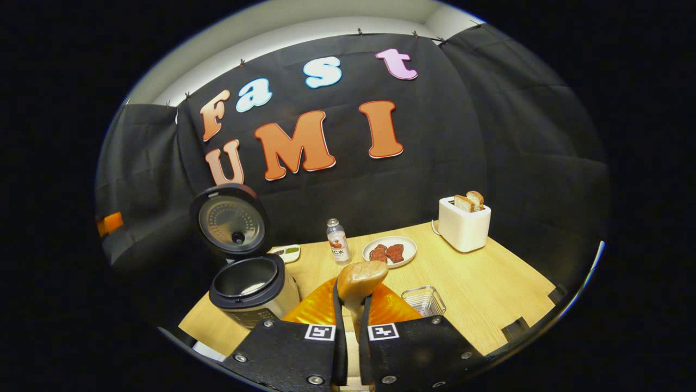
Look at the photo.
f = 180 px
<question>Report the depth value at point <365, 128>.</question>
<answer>72.8 cm</answer>
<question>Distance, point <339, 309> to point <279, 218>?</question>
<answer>85.9 cm</answer>
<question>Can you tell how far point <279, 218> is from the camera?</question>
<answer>86.4 cm</answer>
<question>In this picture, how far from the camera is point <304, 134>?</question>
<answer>73.4 cm</answer>
